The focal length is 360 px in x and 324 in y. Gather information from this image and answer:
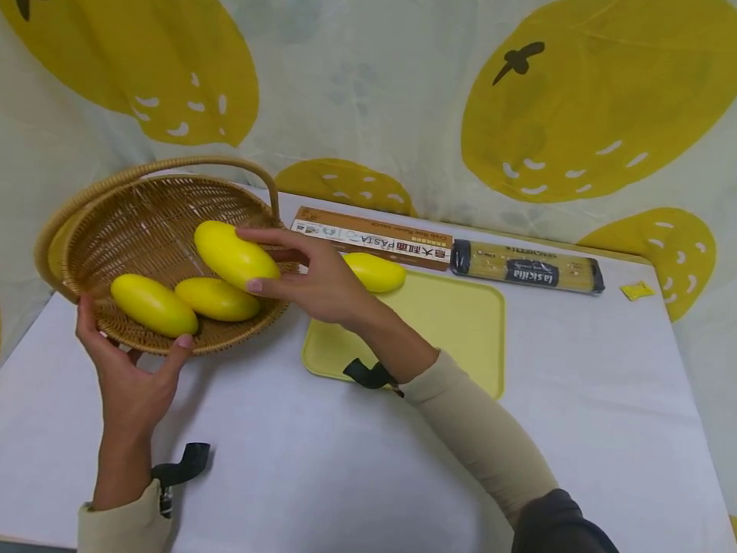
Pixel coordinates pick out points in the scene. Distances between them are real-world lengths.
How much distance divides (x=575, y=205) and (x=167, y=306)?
65.5cm

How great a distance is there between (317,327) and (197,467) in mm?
234

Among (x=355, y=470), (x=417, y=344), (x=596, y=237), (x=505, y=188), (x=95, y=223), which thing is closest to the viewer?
(x=417, y=344)

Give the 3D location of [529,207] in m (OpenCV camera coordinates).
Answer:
(0.284, -0.136, 0.626)

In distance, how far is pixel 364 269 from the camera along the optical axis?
1.914 feet

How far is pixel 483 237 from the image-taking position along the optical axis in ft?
2.174

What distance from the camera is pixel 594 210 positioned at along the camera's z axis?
23.95 inches

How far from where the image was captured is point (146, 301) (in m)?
0.473

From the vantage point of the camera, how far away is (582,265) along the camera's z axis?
0.629 metres

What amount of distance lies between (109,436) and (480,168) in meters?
0.611

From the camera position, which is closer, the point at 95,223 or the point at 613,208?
the point at 95,223

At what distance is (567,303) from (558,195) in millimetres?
206

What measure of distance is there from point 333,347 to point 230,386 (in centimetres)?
15.4

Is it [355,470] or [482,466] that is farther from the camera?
[355,470]

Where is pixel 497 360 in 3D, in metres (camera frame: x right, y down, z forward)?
(0.199, 0.144, 0.549)

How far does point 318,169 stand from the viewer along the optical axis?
0.631 meters

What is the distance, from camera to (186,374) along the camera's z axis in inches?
20.74

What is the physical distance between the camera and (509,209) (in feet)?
2.103

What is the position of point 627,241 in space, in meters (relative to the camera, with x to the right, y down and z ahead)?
(0.492, -0.074, 0.664)

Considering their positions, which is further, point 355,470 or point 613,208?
point 613,208

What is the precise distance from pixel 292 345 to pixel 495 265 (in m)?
0.366

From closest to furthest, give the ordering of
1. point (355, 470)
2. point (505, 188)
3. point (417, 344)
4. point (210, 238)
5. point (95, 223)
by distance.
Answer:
point (417, 344), point (210, 238), point (355, 470), point (95, 223), point (505, 188)

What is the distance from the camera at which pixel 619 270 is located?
2.169 feet
